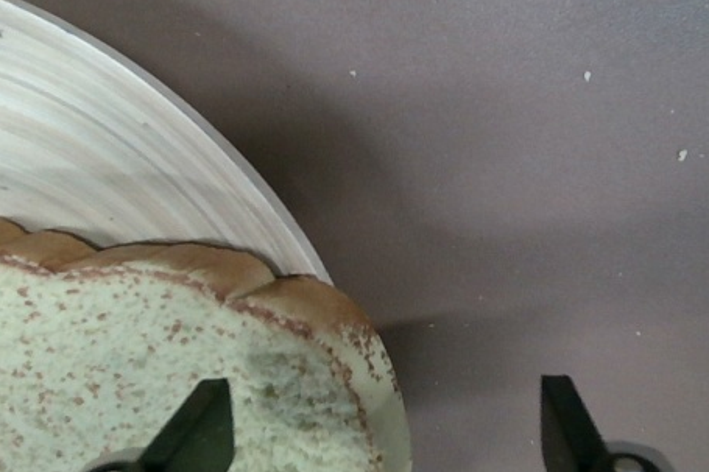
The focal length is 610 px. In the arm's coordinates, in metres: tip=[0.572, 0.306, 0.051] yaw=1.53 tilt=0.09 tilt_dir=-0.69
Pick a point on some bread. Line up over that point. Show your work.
Bread: at (88, 340)
Where the gripper would land: (386, 394)
Gap right in the picture ≈ -0.085 m
Gap up in the picture ≈ 0.013 m
Picture right, in the arm's axes = (cos(yaw), sin(yaw)) = (cos(1.53), sin(1.53)) = (0.041, 0.999)
Picture up, in the arm's axes = (-sin(yaw), cos(yaw)) = (-0.999, 0.041)
Move = gap right × picture right + gap up × picture up = -0.085 × (0.041, 0.999) + 0.013 × (-0.999, 0.041) = (-0.016, -0.084) m
Goal = tip + move = (0.572, 0.306) + (-0.016, -0.084) = (0.556, 0.222) m
Length of the move = √((-0.016)² + (-0.084)²) = 0.086 m
Lined up before moving (within 0.02 m)? 0.086 ≥ 0.02, so no
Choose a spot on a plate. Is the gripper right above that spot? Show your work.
Plate: at (50, 133)
Where the gripper would land: (386, 394)
Gap right in the picture ≈ -0.100 m
Gap up in the picture ≈ 0.069 m
Picture right, in the arm's axes = (cos(yaw), sin(yaw)) = (cos(1.53), sin(1.53)) = (0.041, 0.999)
Picture up, in the arm's axes = (-sin(yaw), cos(yaw)) = (-0.999, 0.041)
Move = gap right × picture right + gap up × picture up = -0.100 × (0.041, 0.999) + 0.069 × (-0.999, 0.041) = (-0.073, -0.097) m
Goal = tip + move = (0.572, 0.306) + (-0.073, -0.097) = (0.499, 0.209) m
Length of the move = √((-0.073)² + (-0.097)²) = 0.121 m
Lined up (within 0.02 m)? 0.121 ≥ 0.02, so no
